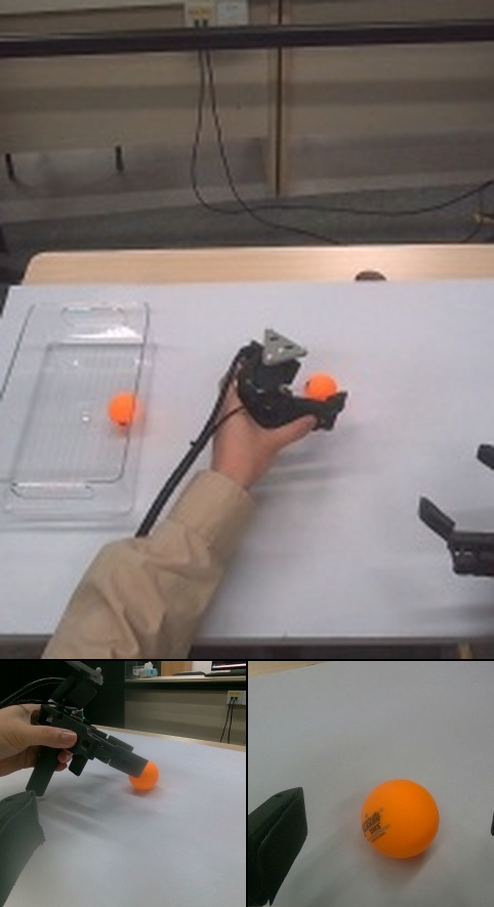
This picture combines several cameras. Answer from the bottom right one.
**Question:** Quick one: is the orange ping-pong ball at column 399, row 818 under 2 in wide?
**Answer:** Yes

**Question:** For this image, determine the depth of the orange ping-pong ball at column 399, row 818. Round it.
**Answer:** Approx. 4 in

